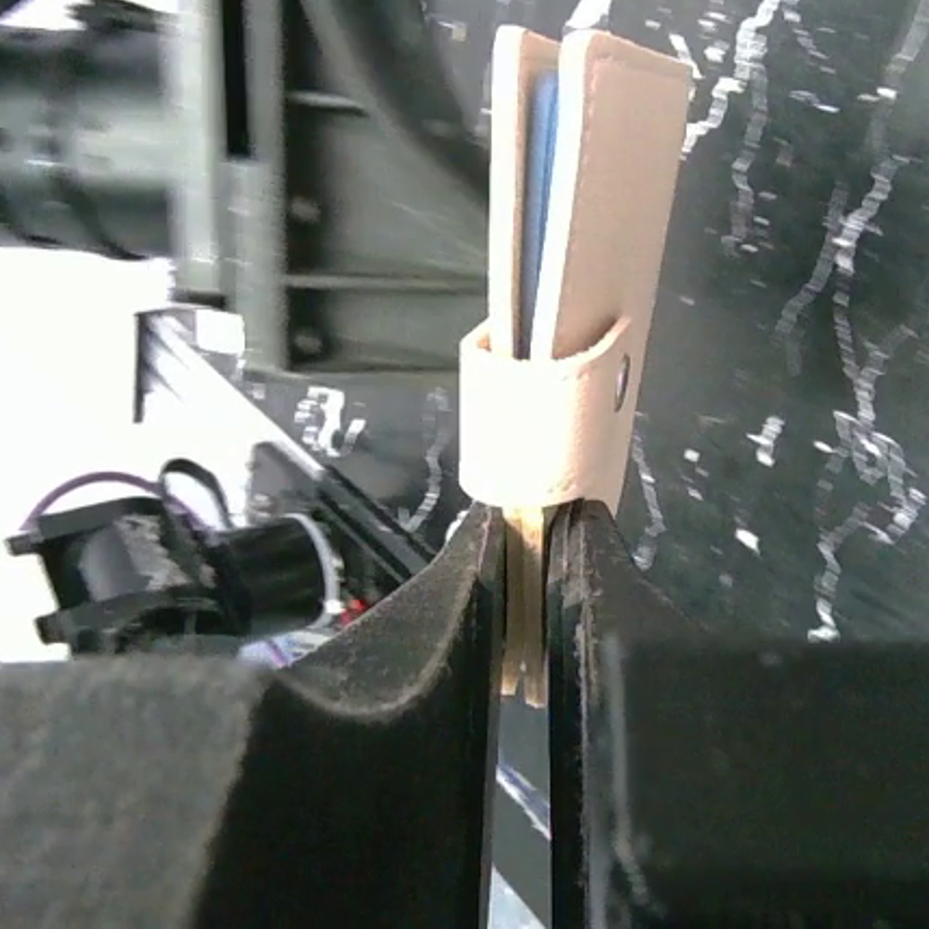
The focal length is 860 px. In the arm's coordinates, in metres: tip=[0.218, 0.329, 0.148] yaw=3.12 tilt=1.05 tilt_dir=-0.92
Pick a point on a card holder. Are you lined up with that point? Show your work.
Card holder: at (594, 215)
Where the gripper would land if lowered straight down: (889, 435)
Error right in the picture: about 0.020 m, after correcting for the viewing angle (in raw pixels, the point is left of the landing spot)
Error up in the picture: about 0.048 m
Picture right, in the arm's axes = (cos(yaw), sin(yaw)) = (cos(3.12), sin(3.12)) = (-1.000, 0.022)
Picture up, in the arm's axes = (-sin(yaw), cos(yaw)) = (-0.022, -1.000)
Move = error right * picture right + error up * picture up = 0.020 * (-1.000, 0.022) + 0.048 * (-0.022, -1.000) = (-0.021, -0.048) m
Goal = tip + move = (0.218, 0.329) + (-0.021, -0.048) = (0.197, 0.281) m
Distance to move = sqrt((-0.021)^2 + (-0.048)^2) = 0.052 m
Lined up (within 0.02 m)? 0.052 >= 0.02, so no
